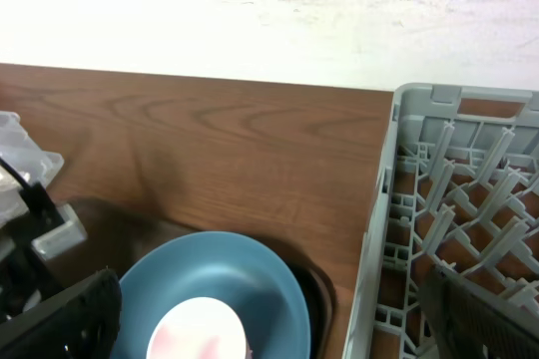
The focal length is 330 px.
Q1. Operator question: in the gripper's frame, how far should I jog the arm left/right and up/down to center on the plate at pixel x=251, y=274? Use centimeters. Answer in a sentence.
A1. It's 1.8 cm to the left and 16.5 cm down in the gripper's frame.

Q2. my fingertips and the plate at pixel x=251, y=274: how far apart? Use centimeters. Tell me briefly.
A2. Estimated at 25.8 cm.

